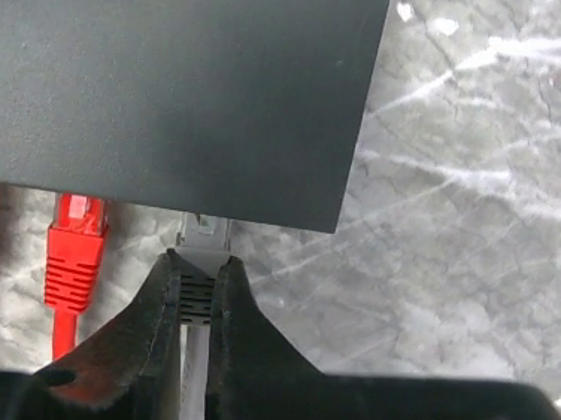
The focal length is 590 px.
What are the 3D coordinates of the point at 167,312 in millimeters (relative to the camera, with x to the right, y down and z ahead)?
(-20, 18, 102)

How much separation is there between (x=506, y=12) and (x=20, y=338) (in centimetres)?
15.3

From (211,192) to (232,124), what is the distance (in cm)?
1.6

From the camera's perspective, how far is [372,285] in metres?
0.165

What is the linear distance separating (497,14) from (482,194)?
0.045 metres

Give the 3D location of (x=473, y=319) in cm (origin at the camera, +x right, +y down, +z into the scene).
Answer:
(5.4, 3.1, 17.2)

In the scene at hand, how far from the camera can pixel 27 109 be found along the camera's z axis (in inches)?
4.56

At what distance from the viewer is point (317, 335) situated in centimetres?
16.8

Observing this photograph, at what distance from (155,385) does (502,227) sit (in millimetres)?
120

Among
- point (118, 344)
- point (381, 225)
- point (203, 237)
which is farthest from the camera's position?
point (381, 225)

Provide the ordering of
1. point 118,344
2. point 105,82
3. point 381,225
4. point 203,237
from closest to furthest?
1. point 118,344
2. point 105,82
3. point 203,237
4. point 381,225

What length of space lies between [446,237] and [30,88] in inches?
4.38

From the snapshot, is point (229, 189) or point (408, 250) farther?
point (408, 250)

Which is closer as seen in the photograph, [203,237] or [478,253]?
[203,237]

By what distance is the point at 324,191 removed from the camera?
12.9 cm

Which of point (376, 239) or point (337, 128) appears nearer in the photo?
point (337, 128)

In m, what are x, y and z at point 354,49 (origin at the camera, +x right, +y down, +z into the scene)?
(0.015, -0.032, 0.120)

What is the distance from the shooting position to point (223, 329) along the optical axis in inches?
3.73

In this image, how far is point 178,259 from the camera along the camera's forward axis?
136 millimetres

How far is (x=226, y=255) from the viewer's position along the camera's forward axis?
0.458 feet

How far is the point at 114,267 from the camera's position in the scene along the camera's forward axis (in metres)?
0.155

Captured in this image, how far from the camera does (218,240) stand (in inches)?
5.46

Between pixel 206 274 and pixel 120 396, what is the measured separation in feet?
0.242
